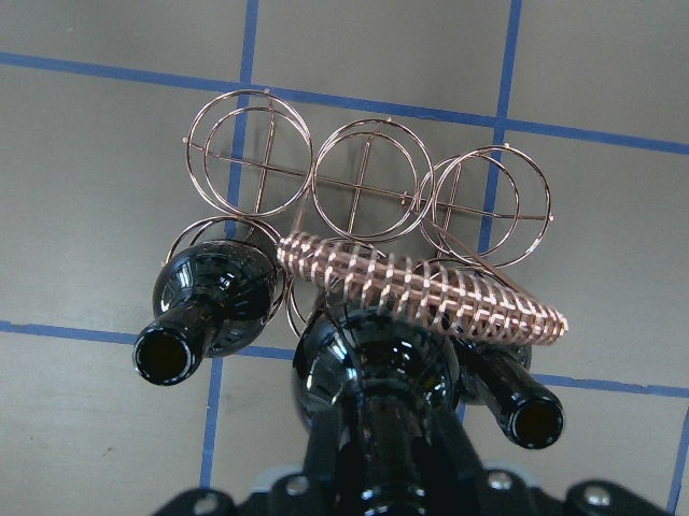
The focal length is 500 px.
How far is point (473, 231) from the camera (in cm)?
46.8
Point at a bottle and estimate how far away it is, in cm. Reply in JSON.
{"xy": [213, 292], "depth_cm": 26.7}
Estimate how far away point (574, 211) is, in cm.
47.2
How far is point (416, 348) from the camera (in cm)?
19.1
